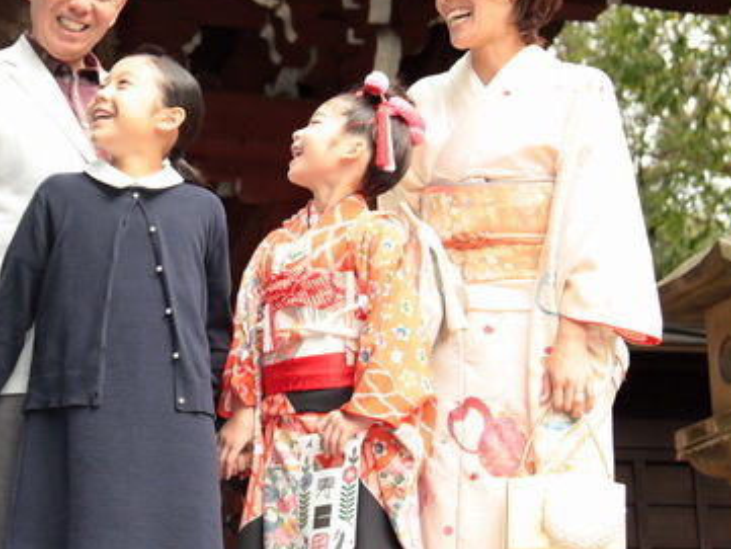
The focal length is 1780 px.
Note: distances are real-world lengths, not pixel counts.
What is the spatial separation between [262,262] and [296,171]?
7.5 inches

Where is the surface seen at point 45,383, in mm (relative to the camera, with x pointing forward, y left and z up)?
(3119, 564, -194)

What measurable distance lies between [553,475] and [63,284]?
0.93 meters

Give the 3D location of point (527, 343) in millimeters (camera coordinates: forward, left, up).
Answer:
(3344, -296, -126)

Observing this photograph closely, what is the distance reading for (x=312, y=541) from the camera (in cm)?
314

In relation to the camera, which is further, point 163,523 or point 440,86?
point 440,86

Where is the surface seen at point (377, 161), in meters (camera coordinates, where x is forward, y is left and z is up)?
(3.37, -0.02, 0.21)

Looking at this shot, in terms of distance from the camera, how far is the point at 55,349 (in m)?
3.13

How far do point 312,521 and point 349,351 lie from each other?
0.31 meters

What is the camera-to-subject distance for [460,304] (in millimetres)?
3331

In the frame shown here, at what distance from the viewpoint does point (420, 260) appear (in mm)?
3283

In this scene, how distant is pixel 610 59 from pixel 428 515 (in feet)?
38.9

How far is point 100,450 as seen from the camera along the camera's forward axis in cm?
303

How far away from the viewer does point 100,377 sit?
306 centimetres

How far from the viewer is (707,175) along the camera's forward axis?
16.3m

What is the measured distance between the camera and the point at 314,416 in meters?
3.21

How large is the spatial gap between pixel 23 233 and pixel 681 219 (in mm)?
12147

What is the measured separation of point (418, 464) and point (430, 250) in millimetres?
396

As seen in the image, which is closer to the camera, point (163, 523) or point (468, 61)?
point (163, 523)

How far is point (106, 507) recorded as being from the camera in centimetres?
299
